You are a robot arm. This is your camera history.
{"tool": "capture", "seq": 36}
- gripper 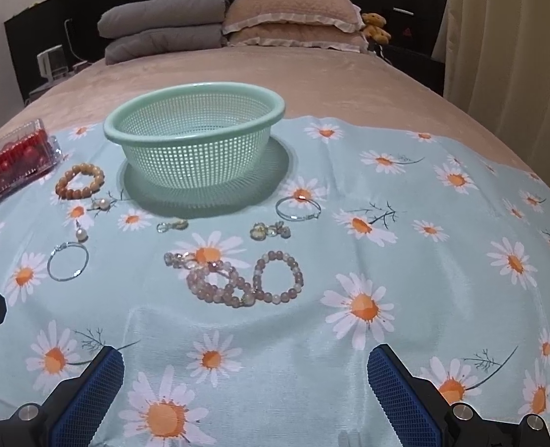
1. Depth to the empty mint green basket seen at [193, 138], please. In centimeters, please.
25.1 cm
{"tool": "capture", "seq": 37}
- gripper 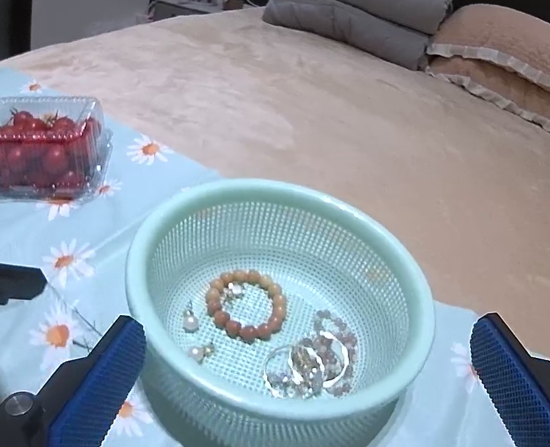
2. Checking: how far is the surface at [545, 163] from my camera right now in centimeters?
81.4 cm
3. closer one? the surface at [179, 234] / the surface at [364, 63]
the surface at [179, 234]
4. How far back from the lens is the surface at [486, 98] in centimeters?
118.3 cm
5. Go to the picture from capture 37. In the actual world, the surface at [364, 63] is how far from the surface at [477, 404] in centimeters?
106.4 cm
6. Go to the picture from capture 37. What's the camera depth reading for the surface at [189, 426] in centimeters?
24.4 cm
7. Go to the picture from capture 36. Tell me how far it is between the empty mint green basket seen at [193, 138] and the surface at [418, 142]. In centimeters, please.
35.6 cm
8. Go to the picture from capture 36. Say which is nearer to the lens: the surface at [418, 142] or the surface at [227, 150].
the surface at [227, 150]
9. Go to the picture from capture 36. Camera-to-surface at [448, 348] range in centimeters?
19.1 cm
